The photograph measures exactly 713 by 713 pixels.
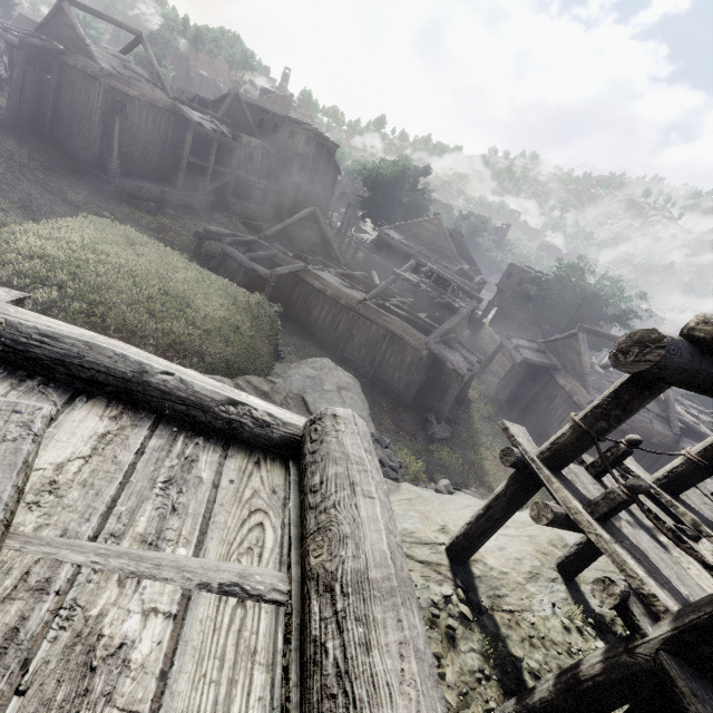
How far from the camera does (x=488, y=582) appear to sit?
6.27 m

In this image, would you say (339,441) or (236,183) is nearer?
(339,441)

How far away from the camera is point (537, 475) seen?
4949 millimetres

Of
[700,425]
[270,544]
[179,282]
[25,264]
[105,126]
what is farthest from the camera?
[105,126]

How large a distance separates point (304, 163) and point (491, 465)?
1454 inches

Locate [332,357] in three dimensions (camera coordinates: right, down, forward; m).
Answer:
(-1.39, 0.03, 20.69)

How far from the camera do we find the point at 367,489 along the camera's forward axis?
6.16ft

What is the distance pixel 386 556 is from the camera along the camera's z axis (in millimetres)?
1574

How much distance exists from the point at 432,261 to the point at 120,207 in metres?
26.0

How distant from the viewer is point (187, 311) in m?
11.8

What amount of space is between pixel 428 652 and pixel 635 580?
11.5 ft

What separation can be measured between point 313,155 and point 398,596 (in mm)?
49560

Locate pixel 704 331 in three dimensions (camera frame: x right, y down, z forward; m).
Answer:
(3.76, -0.27, 3.85)

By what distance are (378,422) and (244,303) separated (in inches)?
321

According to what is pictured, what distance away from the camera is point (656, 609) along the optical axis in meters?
3.33

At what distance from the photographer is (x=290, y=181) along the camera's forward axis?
129 ft

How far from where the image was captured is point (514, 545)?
7.31 meters

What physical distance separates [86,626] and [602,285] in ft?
131

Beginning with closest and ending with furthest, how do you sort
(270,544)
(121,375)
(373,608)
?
1. (373,608)
2. (270,544)
3. (121,375)

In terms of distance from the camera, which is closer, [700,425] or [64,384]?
[64,384]

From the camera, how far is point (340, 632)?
4.37 feet

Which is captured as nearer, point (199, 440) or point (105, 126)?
point (199, 440)

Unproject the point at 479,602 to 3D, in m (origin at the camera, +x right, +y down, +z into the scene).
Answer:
(2.06, 4.12, 5.98)
